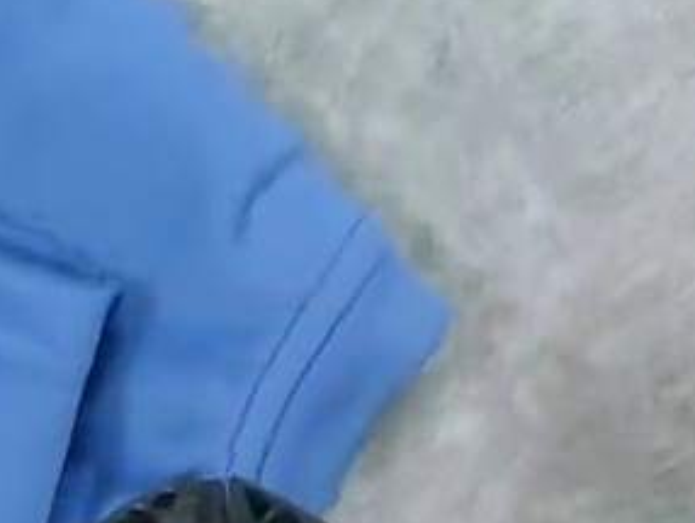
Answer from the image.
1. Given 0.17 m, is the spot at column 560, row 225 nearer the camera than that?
no
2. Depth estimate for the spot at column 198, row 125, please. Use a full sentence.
The estimated depth of the spot at column 198, row 125 from the camera is 0.209 m.
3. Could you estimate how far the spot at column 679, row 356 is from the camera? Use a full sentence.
From the lens, the spot at column 679, row 356 is about 0.236 m away.
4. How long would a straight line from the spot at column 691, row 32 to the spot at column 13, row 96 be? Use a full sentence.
Measured point to point, the spot at column 691, row 32 and the spot at column 13, row 96 are 0.132 m apart.
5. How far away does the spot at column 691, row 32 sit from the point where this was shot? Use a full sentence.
The camera sees the spot at column 691, row 32 at a depth of 0.228 m.
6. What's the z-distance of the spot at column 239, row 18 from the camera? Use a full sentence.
The range from the camera to the spot at column 239, row 18 is 0.214 m.
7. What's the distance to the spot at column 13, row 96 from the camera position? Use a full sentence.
Relative to the camera, the spot at column 13, row 96 sits at a depth of 0.209 m.
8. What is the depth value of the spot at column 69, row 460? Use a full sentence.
In camera coordinates, the spot at column 69, row 460 has a depth of 0.209 m.
